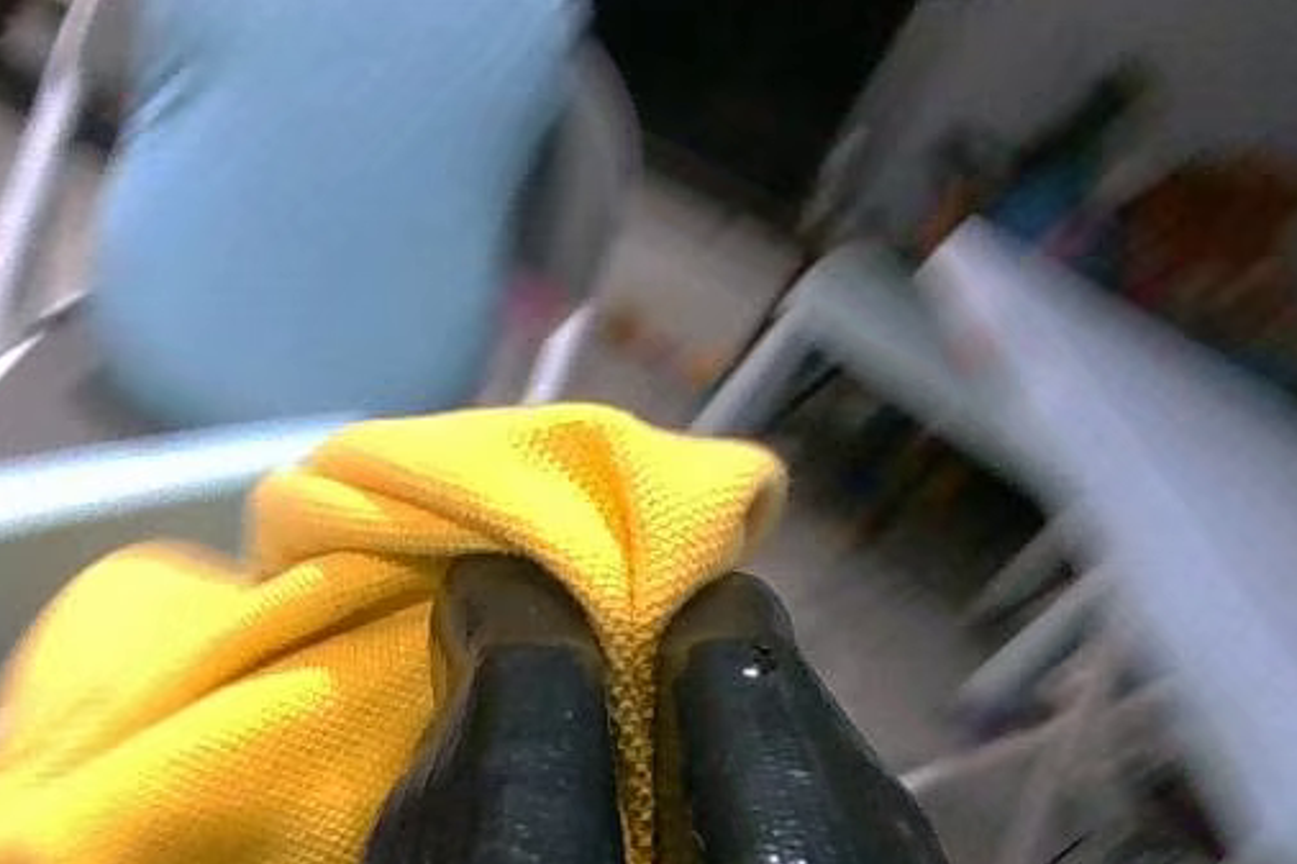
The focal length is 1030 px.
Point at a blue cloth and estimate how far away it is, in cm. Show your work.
Location: (355, 88)
Opposite edges: (111, 176), (526, 176)
Size in pixels = 526 - 111 = 415 px
Actual size: about 30.6 cm
Distance = focal length * actual size / size in pixels = 1030 * 30.6 / 415 = 75.9 cm
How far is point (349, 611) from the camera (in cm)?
10.6
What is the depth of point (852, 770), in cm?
6.4
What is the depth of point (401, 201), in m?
0.751
